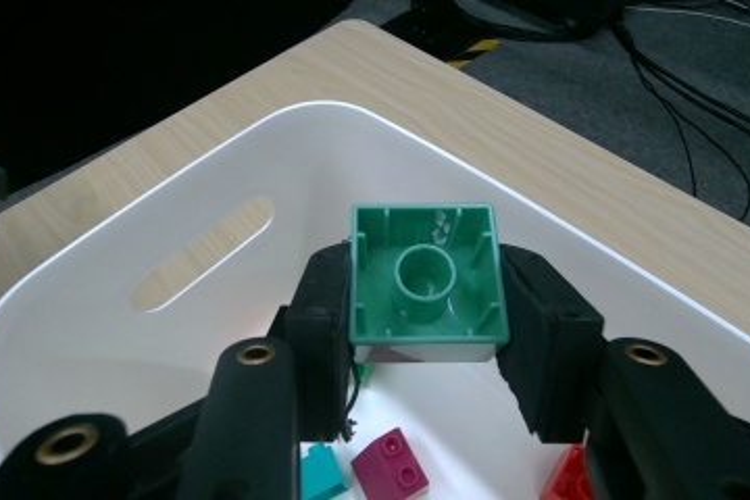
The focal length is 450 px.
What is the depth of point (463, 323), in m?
0.097
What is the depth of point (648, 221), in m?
0.345
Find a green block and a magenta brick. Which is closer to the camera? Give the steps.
Green block: at (428, 303), depth: about 9.0 cm
Magenta brick: at (390, 476), depth: about 22.2 cm
Depths: 9.0 < 22.2
Closer to the camera: green block
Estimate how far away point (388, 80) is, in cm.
45.4
